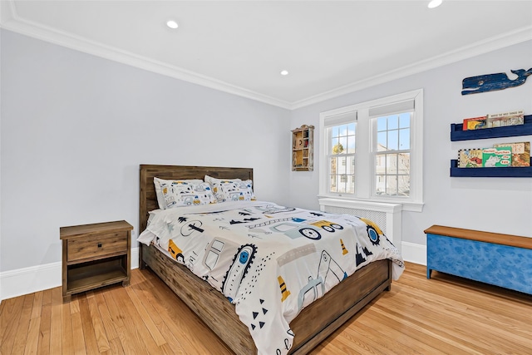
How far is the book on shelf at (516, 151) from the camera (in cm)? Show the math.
Endpoints: (493, 146), (530, 146)
True size ≈ 36.6 cm
Apparent size = 530 - 493 = 37 px
Focal length ≈ 250 px
Depth = focal length × true size / apparent size = 250 × 36.6 / 37 = 247.3 cm
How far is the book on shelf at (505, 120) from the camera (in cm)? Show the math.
Endpoints: (486, 121), (524, 117)
True size ≈ 38.8 cm
Apparent size = √((524 - 486)² + (121 - 117)²) = 38 px
Depth = focal length × true size / apparent size = 250 × 38.8 / 38 = 255.3 cm
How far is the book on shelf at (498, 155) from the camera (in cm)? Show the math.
Endpoints: (482, 156), (511, 156)
True size ≈ 30.9 cm
Apparent size = 511 - 482 = 29 px
Depth = focal length × true size / apparent size = 250 × 30.9 / 29 = 266.4 cm
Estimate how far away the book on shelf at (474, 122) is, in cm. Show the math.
Endpoints: (462, 125), (486, 122)
True size ≈ 26.9 cm
Apparent size = √((486 - 462)² + (125 - 122)²) = 24 px
Depth = focal length × true size / apparent size = 250 × 26.9 / 24 = 280.2 cm
